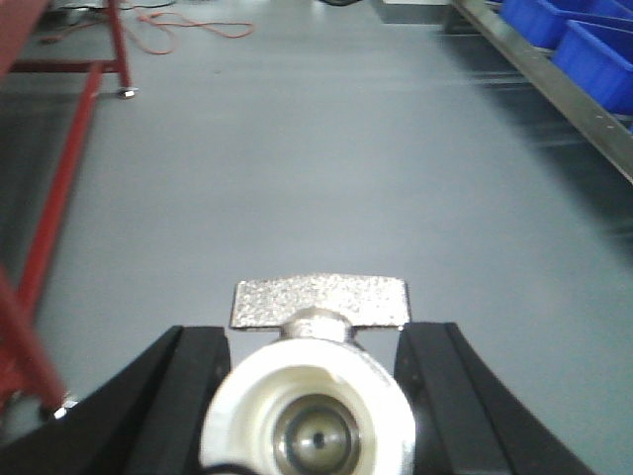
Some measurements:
<question>What's the range from the camera to the silver valve seen at 318,302 (centimetres)? Number only.</question>
<answer>12.5</answer>
<question>Tell me the distance from the viewpoint to point 563,368. [centimetres] Number only.</question>
<answer>128.3</answer>
<question>Estimate the camera's range to point 264,289. [centimetres] Number only.</question>
<answer>13.7</answer>
<question>For point 21,320 and point 457,143, whose distance to the camera is larger?</question>
<answer>point 457,143</answer>
<question>How far is point 176,393 from me, looking through this camera (centimetres)? Number only.</question>
<answer>10.4</answer>
<question>What is the distance between the camera and point 213,35 (centimetres)? Number only.</question>
<answer>263.0</answer>
<question>Not the pixel distance, the real one: how far is the silver valve seen at 318,302 from point 213,35 (centimetres)? Number only.</question>
<answer>273.9</answer>
